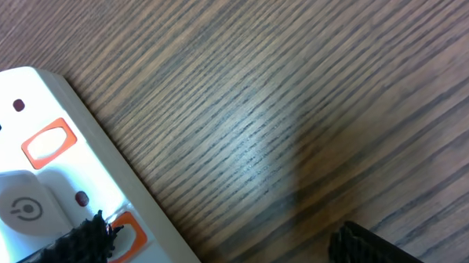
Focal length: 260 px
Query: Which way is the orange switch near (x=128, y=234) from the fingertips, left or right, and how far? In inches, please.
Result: The arm's lateral step to align the jaws with the orange switch near (x=128, y=234) is 1.6 inches to the left.
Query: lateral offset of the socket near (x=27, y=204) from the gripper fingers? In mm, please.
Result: Taken left-right from the claw, the socket near (x=27, y=204) is located 70 millimetres to the left.
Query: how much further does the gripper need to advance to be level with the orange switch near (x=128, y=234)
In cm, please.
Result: The approach depth from the fingertips to the orange switch near (x=128, y=234) is about 0.7 centimetres.
